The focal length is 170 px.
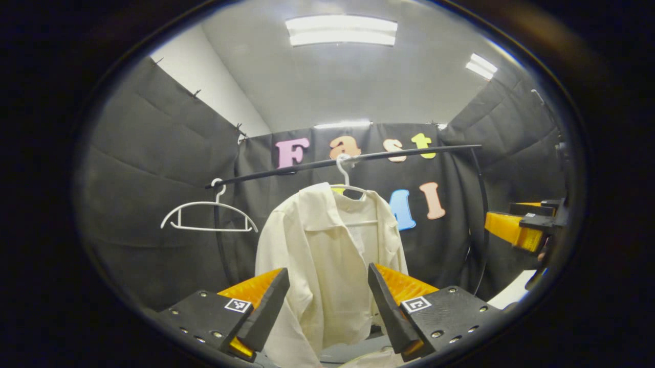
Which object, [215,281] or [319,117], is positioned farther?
[319,117]

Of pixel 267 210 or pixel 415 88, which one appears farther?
pixel 415 88

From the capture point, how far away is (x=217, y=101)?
1.25 metres

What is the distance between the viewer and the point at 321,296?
28.5 cm

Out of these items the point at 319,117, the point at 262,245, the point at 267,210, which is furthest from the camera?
the point at 319,117

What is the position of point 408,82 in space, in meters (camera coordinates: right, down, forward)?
(1.177, -1.714, 1.665)

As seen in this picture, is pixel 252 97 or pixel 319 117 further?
pixel 319 117

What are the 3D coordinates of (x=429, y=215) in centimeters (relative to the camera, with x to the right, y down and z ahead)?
(63.3, 20.0, 85.7)

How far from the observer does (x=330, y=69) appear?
1.68 m

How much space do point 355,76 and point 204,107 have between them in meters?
1.95

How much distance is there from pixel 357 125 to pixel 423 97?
1.62 metres

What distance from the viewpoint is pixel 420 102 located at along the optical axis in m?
1.99

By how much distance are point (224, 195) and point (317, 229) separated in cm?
106.6

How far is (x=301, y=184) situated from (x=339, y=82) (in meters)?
1.87

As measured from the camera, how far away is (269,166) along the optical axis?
134.6 cm

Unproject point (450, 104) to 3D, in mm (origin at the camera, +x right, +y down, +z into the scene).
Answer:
(2059, -1558, 1785)

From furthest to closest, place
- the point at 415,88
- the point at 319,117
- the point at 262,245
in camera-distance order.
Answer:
the point at 319,117, the point at 415,88, the point at 262,245

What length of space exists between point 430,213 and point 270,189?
3.777ft

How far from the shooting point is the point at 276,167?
1.36 metres

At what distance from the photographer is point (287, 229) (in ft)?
1.02

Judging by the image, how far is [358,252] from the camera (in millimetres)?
292

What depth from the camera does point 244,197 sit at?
1187mm

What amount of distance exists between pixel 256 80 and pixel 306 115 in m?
1.15
